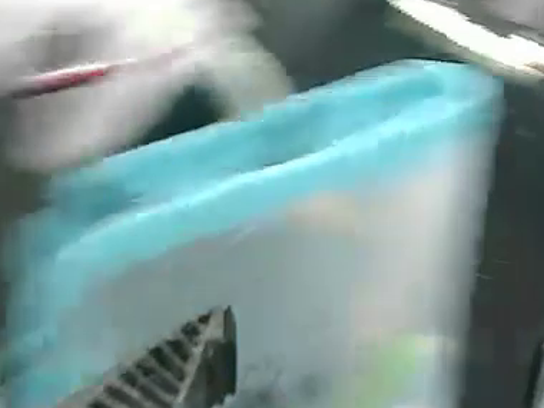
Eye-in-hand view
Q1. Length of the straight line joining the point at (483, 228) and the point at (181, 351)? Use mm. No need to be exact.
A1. 332

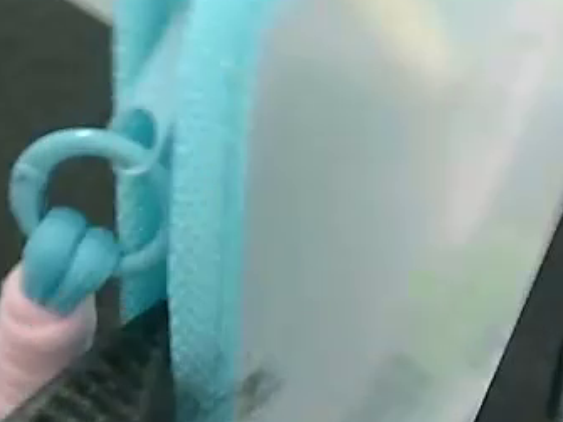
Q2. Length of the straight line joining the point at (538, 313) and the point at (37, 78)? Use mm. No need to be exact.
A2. 254

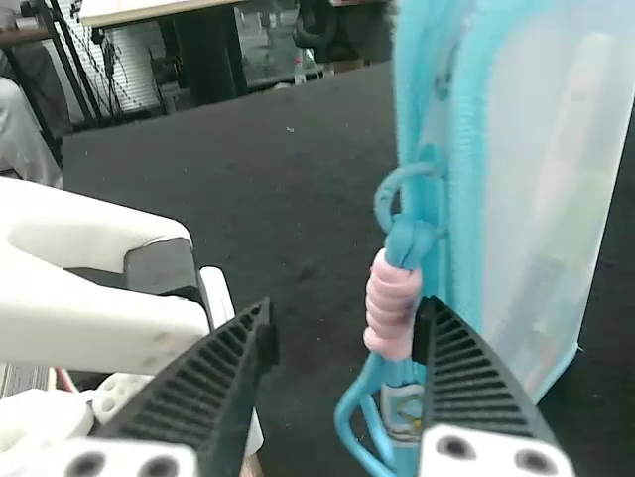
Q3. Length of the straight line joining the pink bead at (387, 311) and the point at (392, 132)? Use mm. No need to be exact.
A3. 373

